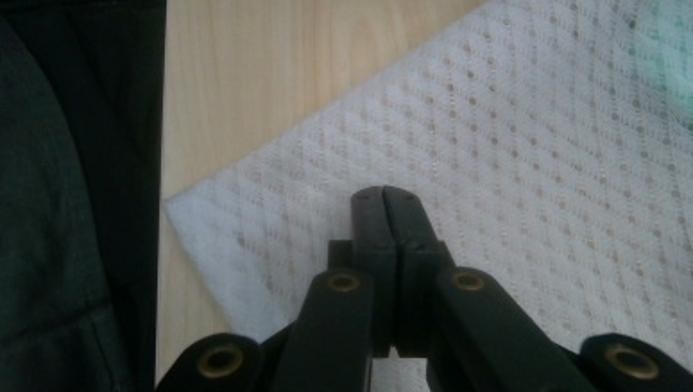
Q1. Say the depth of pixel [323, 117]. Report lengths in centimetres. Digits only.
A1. 12.4

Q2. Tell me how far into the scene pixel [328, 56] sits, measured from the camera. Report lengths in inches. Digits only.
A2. 5.0

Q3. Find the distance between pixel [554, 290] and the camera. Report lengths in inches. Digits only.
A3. 4.5

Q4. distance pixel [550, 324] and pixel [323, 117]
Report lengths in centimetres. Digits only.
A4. 9.1

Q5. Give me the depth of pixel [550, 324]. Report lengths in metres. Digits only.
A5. 0.111

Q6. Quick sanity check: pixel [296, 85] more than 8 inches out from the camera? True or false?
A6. False

